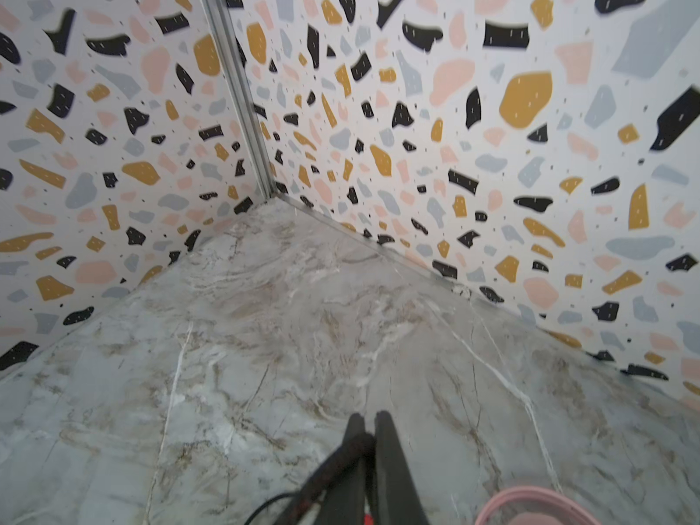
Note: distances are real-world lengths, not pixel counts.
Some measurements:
Tell me how far it is between the spot at pixel (665, 432) and the spot at pixel (205, 285). Round it. Answer in a sentence. -> A straight line from the spot at pixel (665, 432) to the spot at pixel (205, 285) would be 80 cm long.
Tell me how far it is between the spot at pixel (369, 297) and the spot at pixel (484, 325). Round it. Answer in a sentence. -> A straight line from the spot at pixel (369, 297) to the spot at pixel (484, 325) would be 22 cm long.
Tell me how far it is between the spot at pixel (672, 365) and the spot at pixel (631, 481). Round it. Answer in a sentence. -> A straight line from the spot at pixel (672, 365) to the spot at pixel (631, 481) would be 18 cm long.
What's the distance from my viewpoint to the spot at pixel (267, 442)? Round it. Answer in a sentence. -> The spot at pixel (267, 442) sits 43 cm from the camera.
distance from camera to the spot at pixel (665, 432)? Round it. Answer in a sentence. -> Relative to the camera, the spot at pixel (665, 432) sits at a depth of 39 cm.
Which is farther from the spot the photo was taken from, the spot at pixel (205, 285) or the spot at pixel (631, 481)? Answer in a sentence. -> Of the two, the spot at pixel (205, 285) and the spot at pixel (631, 481), the farther is the spot at pixel (205, 285).
